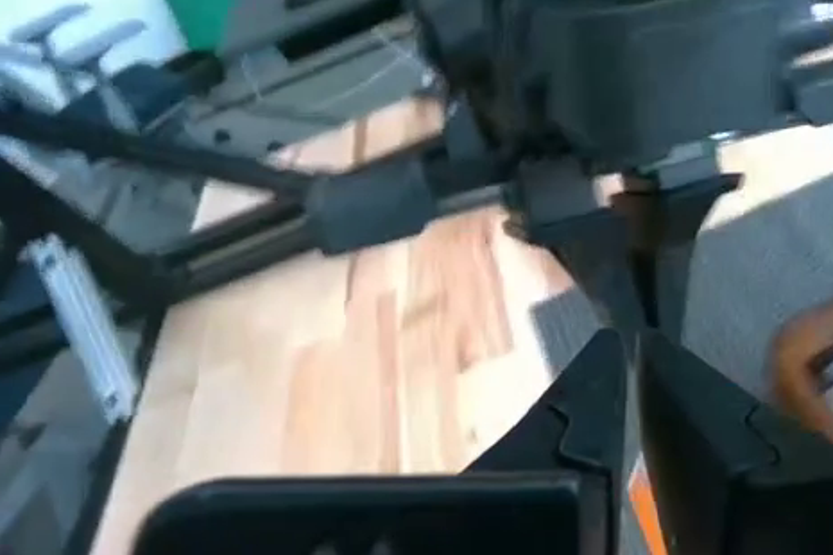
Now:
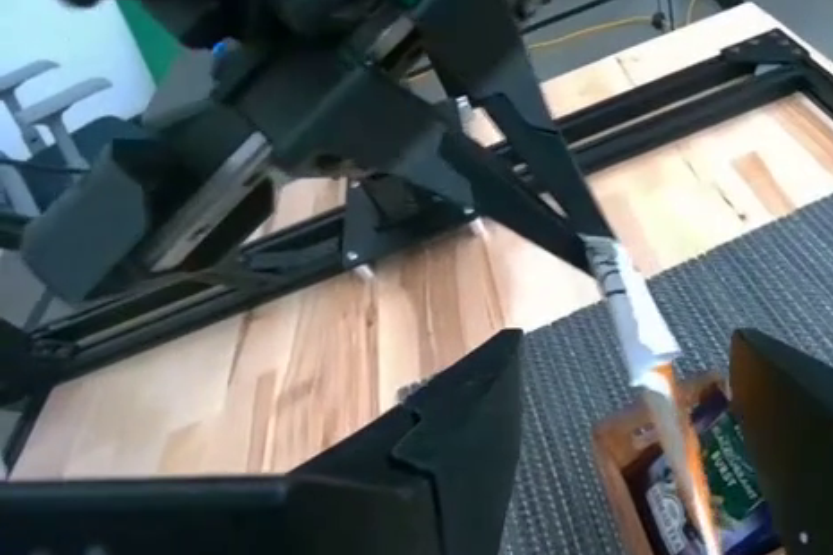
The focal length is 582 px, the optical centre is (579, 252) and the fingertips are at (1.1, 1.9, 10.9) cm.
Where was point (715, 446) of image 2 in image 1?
out of view
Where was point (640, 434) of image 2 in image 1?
[815, 342]
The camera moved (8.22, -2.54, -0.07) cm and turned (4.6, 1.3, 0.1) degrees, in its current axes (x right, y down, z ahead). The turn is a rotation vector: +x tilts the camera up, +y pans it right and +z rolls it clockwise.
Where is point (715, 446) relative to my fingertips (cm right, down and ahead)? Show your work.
Same point in image 1: out of view, so can't triangulate
Estimated depth ≈ 27.3 cm
Right of the camera = (x − centre x) × depth ÷ focal length = (715 − 579) × 27.3 ÷ 582 = 6.4 cm
Down from the camera = (y − centre y) × depth ÷ focal length = (446 − 252) × 27.3 ÷ 582 = 9.1 cm
Offset = (right, down, depth) − fingertips = (6.4, 9.1, 27.3) − (1.1, 1.9, 10.9) = (5.3, 7.2, 16.4) cm
Between the fingers? no
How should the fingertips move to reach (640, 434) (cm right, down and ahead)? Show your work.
Same point in image 1: (815, 342)
Lens distortion: small
With the camera's turn undone = (815, 342) rotated by (-4.6, -1.3, -0.1) degrees = (804, 389)
Shift in x = 804 − 640 = 164 px
Pixels from centre = 804 − 579 = 225 px
Depth = (focal length × move right − pixels from centre × move ahead) ÷ shift = (582 × 8.22 − 225 × (-0.07)) ÷ 164 = (4784.04 − (-15.75)) ÷ 164 = 4799.79 ÷ 164 = 29.3 cm
Right of the camera = (x − centre x) × depth ÷ focal length = (640 − 579) × 29.3 ÷ 582 = 3.1 cm
Down from the camera = (y − centre y) × depth ÷ focal length = (434 − 252) × 29.3 ÷ 582 = 9.2 cm
Offset = (right, down, depth) − fingertips = (3.1, 9.2, 29.3) − (1.1, 1.9, 10.9) = (2.0, 7.3, 18.4) cm
Between the fingers? no
